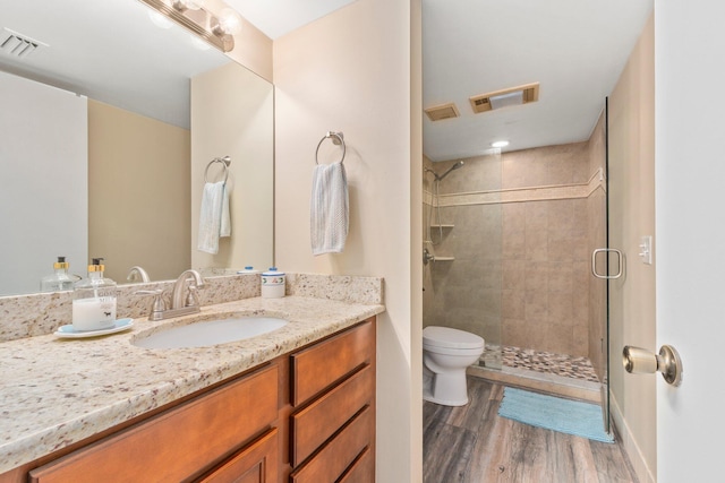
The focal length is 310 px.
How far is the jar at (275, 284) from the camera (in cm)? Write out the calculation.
Opposite edges: (273, 266), (273, 298)
Physical size ≈ 15.2 cm
Apparent size = 298 − 266 = 32 px
Depth = focal length × physical size ÷ apparent size = 310 × 15.2 ÷ 32 = 147.2 cm
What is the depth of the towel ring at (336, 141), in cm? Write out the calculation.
Opposite edges: (341, 132), (341, 162)
Physical size ≈ 14.0 cm
Apparent size = 162 − 132 = 30 px
Depth = focal length × physical size ÷ apparent size = 310 × 14.0 ÷ 30 = 144.7 cm
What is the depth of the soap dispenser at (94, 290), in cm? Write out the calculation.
Opposite edges: (94, 257), (94, 331)
Physical size ≈ 21.3 cm
Apparent size = 331 − 257 = 74 px
Depth = focal length × physical size ÷ apparent size = 310 × 21.3 ÷ 74 = 89.2 cm
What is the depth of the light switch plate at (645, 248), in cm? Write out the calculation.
Opposite edges: (645, 235), (646, 264)
Physical size ≈ 13.2 cm
Apparent size = √((646 − 645)² + (264 − 235)²) = 29 px
Depth = focal length × physical size ÷ apparent size = 310 × 13.2 ÷ 29 = 141.1 cm
